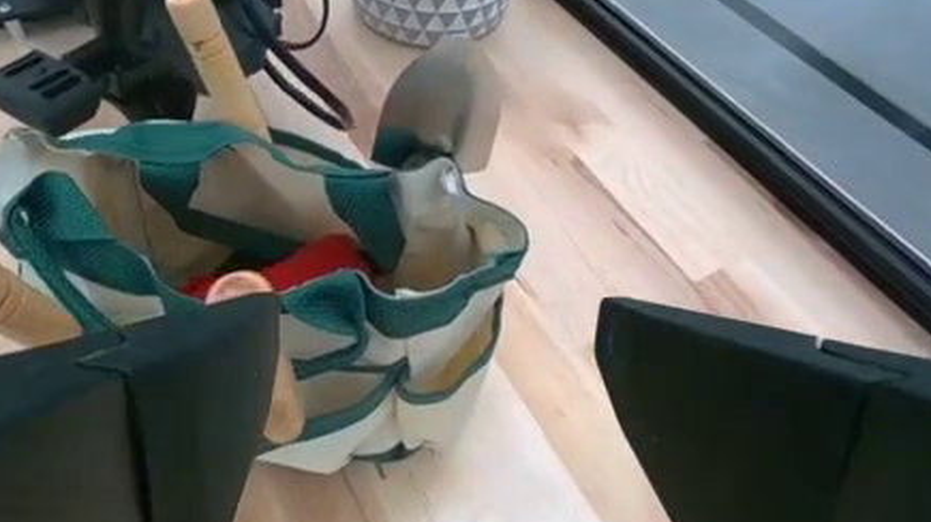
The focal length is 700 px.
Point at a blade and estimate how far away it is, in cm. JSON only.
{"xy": [444, 103], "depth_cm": 26.0}
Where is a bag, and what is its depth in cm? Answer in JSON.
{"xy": [129, 210], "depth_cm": 30.2}
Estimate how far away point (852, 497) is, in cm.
6.4
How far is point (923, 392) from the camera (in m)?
0.058
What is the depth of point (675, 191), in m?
0.450
